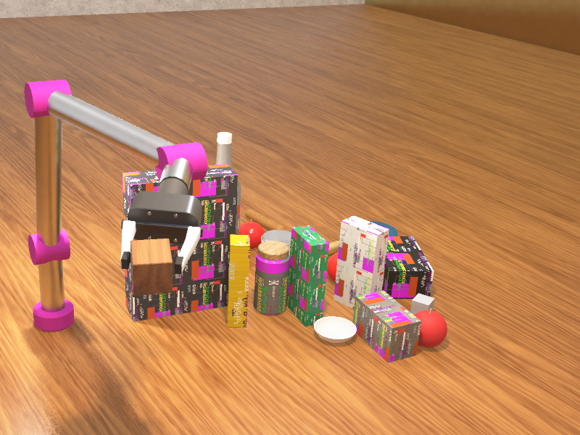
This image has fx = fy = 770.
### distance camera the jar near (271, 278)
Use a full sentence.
From the viewpoint of this photo, the jar near (271, 278) is 1.48 metres away.

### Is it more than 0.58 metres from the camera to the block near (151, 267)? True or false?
true

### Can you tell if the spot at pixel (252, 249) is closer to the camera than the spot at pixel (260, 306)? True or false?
false

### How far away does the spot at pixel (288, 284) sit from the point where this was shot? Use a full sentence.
In camera coordinates, the spot at pixel (288, 284) has a depth of 1.54 metres.

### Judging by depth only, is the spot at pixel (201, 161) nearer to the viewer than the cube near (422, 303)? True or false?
true

